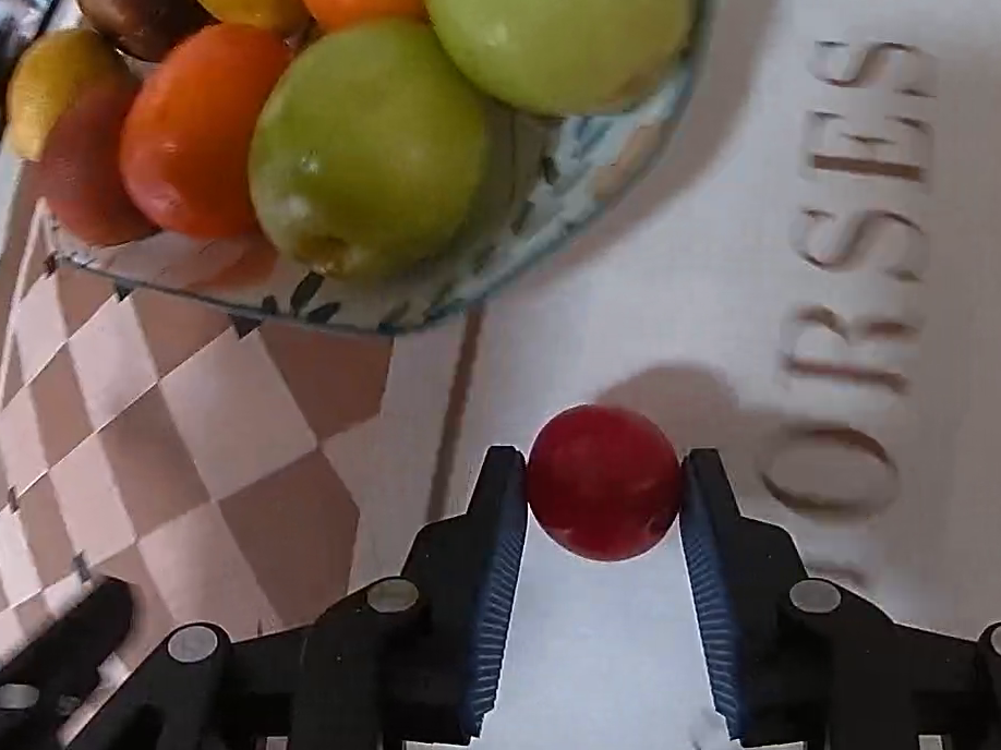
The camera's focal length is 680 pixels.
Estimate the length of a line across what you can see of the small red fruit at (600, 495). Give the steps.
True size ~ 2.8 cm
Endpoints: (589, 557), (618, 408)
Size in the image = sqrt((618 - 589)**2 + (557 - 408)**2) = 152 px
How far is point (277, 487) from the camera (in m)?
0.17
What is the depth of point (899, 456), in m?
0.13
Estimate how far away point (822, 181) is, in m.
0.15
